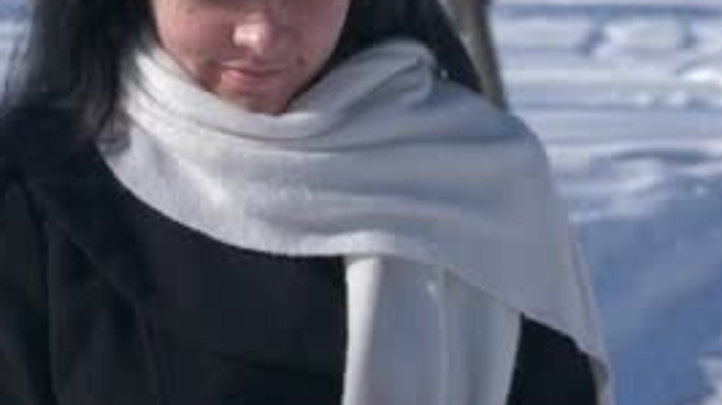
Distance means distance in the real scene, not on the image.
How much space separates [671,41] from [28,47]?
92.4 ft

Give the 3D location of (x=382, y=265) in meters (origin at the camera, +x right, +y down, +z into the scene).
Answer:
(0.02, 0.05, 2.08)

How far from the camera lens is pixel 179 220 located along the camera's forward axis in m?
2.05

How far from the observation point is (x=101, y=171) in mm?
2081

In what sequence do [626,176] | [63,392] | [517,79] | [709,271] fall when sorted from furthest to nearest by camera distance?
[517,79], [626,176], [709,271], [63,392]

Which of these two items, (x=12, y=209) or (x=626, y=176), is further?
(x=626, y=176)

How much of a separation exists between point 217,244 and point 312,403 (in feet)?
0.48

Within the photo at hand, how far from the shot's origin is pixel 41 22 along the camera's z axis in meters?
2.19

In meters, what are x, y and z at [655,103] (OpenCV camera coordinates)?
(2.15, -0.72, 19.32)

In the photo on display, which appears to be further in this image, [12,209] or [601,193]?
[601,193]

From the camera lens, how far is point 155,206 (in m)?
2.06

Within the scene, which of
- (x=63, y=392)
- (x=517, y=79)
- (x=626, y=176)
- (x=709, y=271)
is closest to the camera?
(x=63, y=392)

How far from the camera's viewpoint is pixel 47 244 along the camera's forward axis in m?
2.03

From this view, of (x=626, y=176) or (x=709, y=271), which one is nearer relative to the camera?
(x=709, y=271)

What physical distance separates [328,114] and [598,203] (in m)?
9.79

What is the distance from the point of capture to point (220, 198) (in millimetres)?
2047

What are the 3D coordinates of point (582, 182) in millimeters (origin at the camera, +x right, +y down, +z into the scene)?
(1084, -99, 12972)

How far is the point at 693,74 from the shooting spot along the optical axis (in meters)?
23.8

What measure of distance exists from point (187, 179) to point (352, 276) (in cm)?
15

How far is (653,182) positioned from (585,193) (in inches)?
17.0

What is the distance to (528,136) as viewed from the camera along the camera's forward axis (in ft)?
7.35

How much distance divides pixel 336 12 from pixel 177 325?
10.8 inches

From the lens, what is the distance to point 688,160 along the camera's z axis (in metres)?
14.1
